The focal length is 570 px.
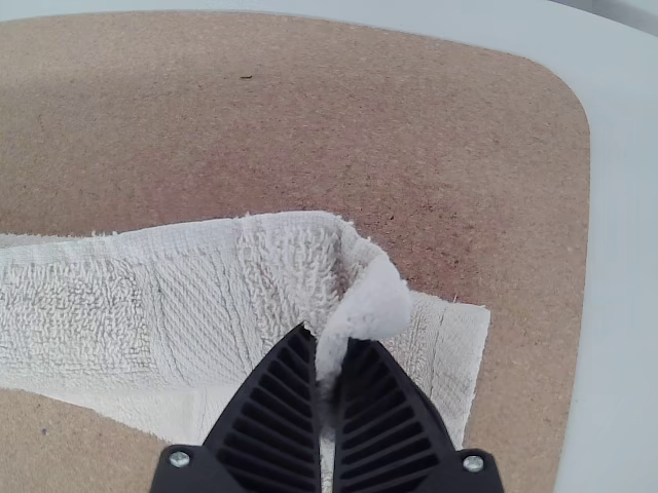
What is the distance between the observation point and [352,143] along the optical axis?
10.15 inches

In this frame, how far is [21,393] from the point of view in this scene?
0.749ft

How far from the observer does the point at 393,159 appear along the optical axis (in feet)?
0.835

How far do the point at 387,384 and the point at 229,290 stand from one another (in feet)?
0.324

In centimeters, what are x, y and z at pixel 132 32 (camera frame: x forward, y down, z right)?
(29.4, -13.6, -12.2)

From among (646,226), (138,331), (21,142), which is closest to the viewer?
(138,331)

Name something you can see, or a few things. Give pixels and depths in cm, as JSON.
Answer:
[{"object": "towel", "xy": [206, 278], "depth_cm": 21.0}]

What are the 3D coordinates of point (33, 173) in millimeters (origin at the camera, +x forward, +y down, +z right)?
(267, -48, -167)

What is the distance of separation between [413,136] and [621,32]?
0.547 feet

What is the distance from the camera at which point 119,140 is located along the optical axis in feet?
0.881

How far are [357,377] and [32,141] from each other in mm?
247

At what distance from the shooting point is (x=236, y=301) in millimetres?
207

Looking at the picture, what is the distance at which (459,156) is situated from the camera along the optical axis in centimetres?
25.4

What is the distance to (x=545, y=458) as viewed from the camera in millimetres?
212

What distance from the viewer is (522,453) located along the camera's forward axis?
213 millimetres

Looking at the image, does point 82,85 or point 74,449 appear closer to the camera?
point 74,449

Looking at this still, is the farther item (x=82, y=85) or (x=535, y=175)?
(x=82, y=85)

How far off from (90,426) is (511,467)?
18.5cm
